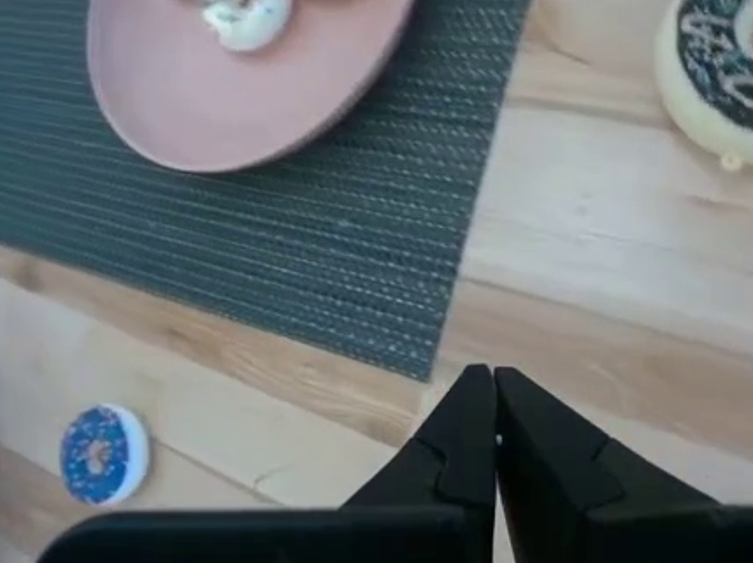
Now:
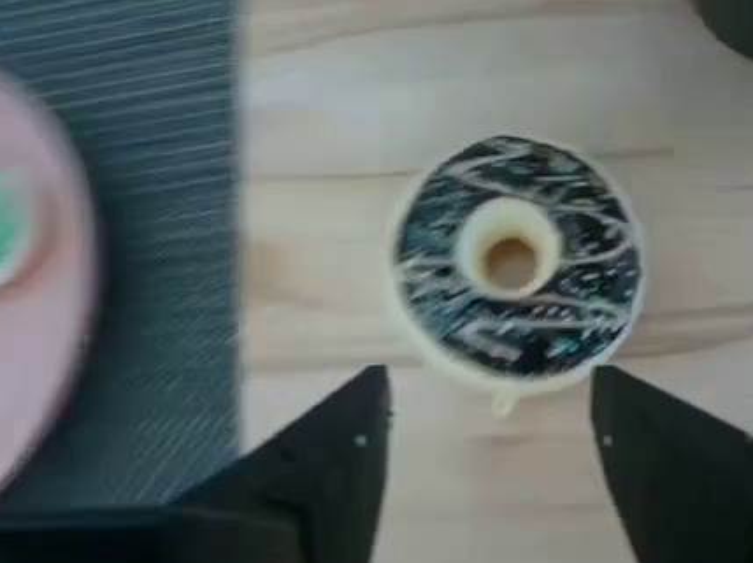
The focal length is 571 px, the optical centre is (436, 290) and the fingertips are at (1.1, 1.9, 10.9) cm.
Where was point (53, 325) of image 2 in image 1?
[371, 32]
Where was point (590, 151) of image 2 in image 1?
out of view
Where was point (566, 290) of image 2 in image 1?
out of view
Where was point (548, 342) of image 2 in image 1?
out of view
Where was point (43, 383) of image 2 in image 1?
[353, 71]
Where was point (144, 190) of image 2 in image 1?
out of view
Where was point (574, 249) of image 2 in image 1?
out of view
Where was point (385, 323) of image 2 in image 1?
[639, 85]
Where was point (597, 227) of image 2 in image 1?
out of view
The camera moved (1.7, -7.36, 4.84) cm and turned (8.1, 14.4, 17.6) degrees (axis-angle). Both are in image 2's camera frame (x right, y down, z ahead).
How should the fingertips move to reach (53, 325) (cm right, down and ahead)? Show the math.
Match in image 1: (371, 32)
Lens distortion: small
With the camera's turn undone = (371, 32) rotated by (-8.1, -14.4, -17.6) degrees = (160, 161)
Disparity in y = 161 - 325 = -164 px
Pixels from centre = 161 - 290 = -129 px
Depth = (focal length * move down - pixels from centre * move ahead) / disparity = (571 * (-7.36) - (-129) * 4.84) / (-164) = (-4202.56 - (-624.36)) / (-164) = -3578.2 / (-164) = 21.8 cm
Right of the camera ≈ -14.8 cm
Down from the camera ≈ 1.4 cm
Offset = (right, down, depth) - fingertips = (-14.8, 1.4, 21.8) - (1.1, 1.9, 10.9) = (-15.9, -0.5, 10.9) cm
Between the fingers? no
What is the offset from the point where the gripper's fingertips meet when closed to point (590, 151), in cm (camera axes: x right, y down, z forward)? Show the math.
Match in image 1: out of view, so can't triangulate
Depth by eye ≈ 20.5 cm
Right of the camera = (x - centre x) * depth / focal length = (590 - 436) * 20.5 / 571 = 5.5 cm
Down from the camera = (y - centre y) * depth / focal length = (151 - 290) * 20.5 / 571 = -5.0 cm
Offset = (right, down, depth) - fingertips = (5.5, -5.0, 20.5) - (1.1, 1.9, 10.9) = (4.4, -6.9, 9.6) cm
Between the fingers? no
